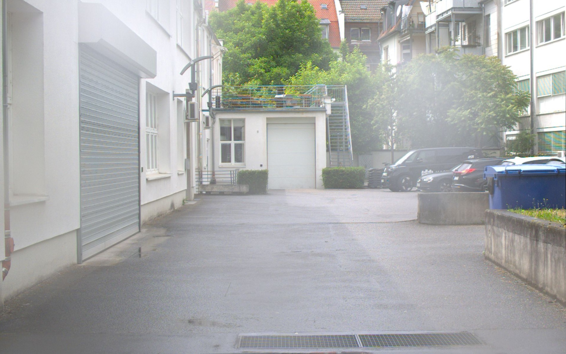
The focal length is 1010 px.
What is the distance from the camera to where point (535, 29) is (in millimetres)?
57873

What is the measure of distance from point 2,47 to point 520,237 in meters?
6.67

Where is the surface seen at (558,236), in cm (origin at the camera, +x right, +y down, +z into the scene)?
(297, 67, 1082)

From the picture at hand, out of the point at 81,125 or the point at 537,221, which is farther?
the point at 81,125

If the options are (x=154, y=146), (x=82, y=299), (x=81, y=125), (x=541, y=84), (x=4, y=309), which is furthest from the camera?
(x=541, y=84)

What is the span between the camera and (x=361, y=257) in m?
15.8

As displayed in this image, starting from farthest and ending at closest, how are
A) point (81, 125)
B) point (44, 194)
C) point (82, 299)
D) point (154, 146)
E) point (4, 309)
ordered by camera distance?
1. point (154, 146)
2. point (81, 125)
3. point (44, 194)
4. point (82, 299)
5. point (4, 309)

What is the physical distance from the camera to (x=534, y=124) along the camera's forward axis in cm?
5811

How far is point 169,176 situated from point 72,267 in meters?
11.5

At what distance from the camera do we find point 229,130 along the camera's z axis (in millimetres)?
50770

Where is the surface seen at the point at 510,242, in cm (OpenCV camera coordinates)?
(301, 90, 1328)

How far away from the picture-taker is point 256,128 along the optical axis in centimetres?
5036

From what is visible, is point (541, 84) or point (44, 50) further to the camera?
point (541, 84)

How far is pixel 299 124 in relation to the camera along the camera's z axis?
51.0 meters

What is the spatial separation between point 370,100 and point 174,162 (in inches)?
1417

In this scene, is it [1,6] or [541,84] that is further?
[541,84]

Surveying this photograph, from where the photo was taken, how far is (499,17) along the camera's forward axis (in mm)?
64217

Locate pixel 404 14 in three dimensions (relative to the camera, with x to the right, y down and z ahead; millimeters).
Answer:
(9581, -12275, 78503)

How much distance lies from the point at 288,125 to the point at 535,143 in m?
13.5

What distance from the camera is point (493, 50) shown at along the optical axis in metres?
64.3

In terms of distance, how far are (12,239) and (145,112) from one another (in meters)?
10.8

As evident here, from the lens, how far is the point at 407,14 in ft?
257

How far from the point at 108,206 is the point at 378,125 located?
4584cm
